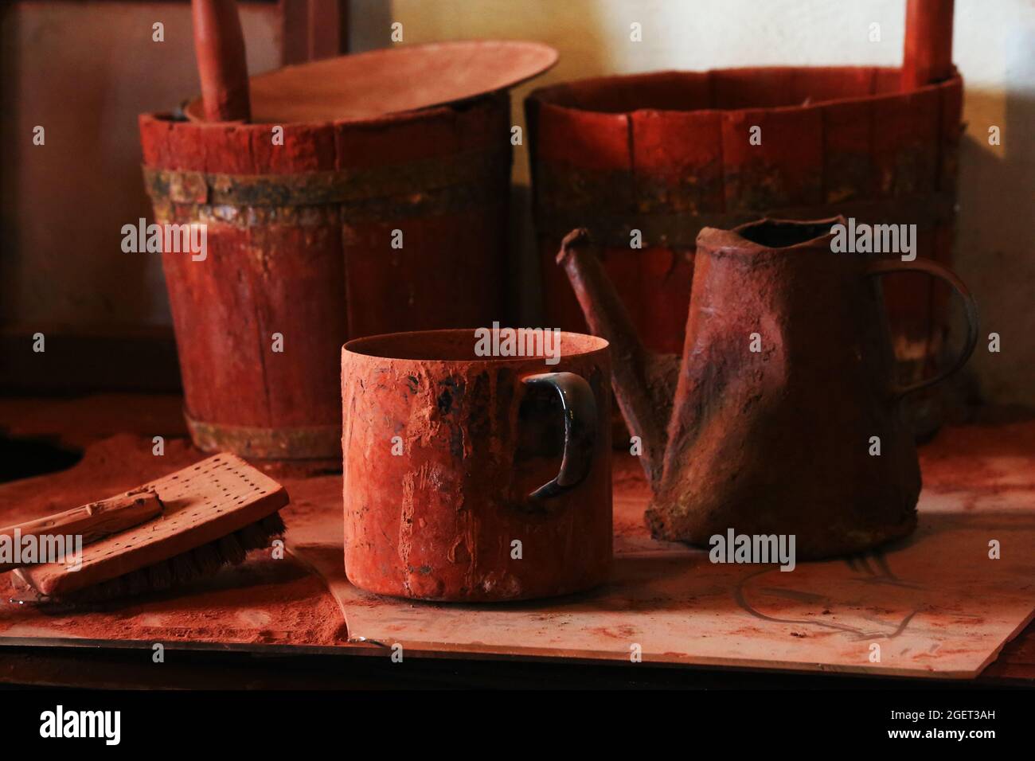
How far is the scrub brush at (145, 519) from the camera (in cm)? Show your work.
Opposite edges: (12, 586), (286, 491)
Actual size across the line of sight ~ 35.0 cm
Size in the image = sqrt((286 - 12)**2 + (586 - 491)**2) = 290 px
Focal length ~ 1390 px
Depth = focal length * actual size / size in the image = 1390 * 35.0 / 290 = 167.8 cm
